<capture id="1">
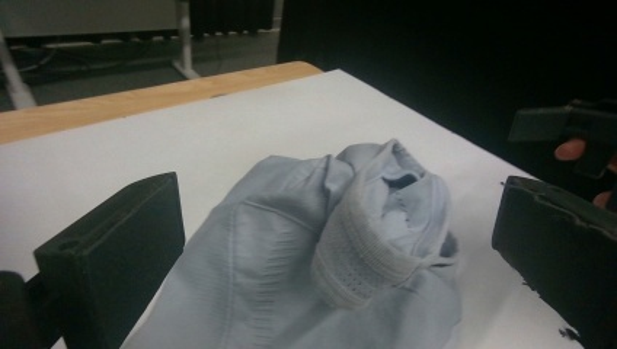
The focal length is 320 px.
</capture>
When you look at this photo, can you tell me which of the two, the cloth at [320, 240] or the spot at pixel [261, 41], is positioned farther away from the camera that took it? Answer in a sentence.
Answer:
Of the cloth at [320, 240] and the spot at pixel [261, 41], the one farther from the camera is the spot at pixel [261, 41].
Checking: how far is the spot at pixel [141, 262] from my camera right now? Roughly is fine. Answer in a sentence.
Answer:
The distance from the camera to the spot at pixel [141, 262] comes out to 7 cm.
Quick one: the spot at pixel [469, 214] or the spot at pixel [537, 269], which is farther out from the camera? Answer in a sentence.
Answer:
In this photo, of the spot at pixel [537, 269] and the spot at pixel [469, 214], the more distant one is the spot at pixel [469, 214].
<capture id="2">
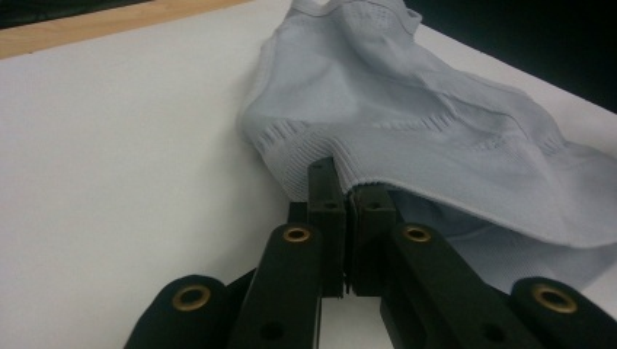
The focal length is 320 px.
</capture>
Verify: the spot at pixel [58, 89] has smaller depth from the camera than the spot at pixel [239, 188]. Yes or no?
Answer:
no
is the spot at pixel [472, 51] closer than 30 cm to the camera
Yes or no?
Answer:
no
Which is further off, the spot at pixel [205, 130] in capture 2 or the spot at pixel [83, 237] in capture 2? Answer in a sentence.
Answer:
Comparing the spot at pixel [205, 130] in capture 2 with the spot at pixel [83, 237] in capture 2, the object at greater depth is the spot at pixel [205, 130] in capture 2.
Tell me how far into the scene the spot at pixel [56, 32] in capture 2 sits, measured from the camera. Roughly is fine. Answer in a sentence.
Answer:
The spot at pixel [56, 32] in capture 2 has a depth from the camera of 32 cm.
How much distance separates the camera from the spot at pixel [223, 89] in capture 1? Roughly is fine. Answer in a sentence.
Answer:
The spot at pixel [223, 89] in capture 1 sits 51 cm from the camera.
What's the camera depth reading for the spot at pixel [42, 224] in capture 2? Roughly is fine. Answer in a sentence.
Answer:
Judging by eye, the spot at pixel [42, 224] in capture 2 is 17 cm from the camera.
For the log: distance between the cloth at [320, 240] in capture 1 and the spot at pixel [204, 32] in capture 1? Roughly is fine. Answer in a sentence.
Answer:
The cloth at [320, 240] in capture 1 and the spot at pixel [204, 32] in capture 1 are 240 cm apart.
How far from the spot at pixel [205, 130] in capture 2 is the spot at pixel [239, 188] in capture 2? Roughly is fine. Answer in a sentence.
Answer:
Between the spot at pixel [239, 188] in capture 2 and the spot at pixel [205, 130] in capture 2, the distance is 6 cm.
